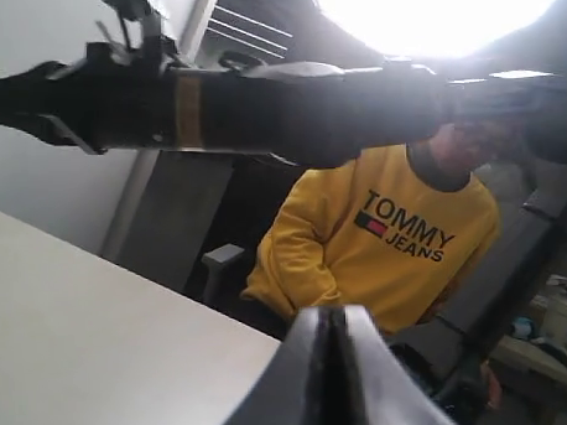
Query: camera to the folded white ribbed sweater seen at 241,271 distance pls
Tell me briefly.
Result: I can't find the folded white ribbed sweater in this picture.
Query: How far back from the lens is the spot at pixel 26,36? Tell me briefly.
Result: The spot at pixel 26,36 sits 3.4 feet from the camera.
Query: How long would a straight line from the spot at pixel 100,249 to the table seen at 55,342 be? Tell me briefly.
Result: distance from the spot at pixel 100,249 to the table seen at 55,342 is roughly 3.1 feet
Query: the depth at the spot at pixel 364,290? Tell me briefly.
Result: The camera is separated from the spot at pixel 364,290 by 4.3 feet.
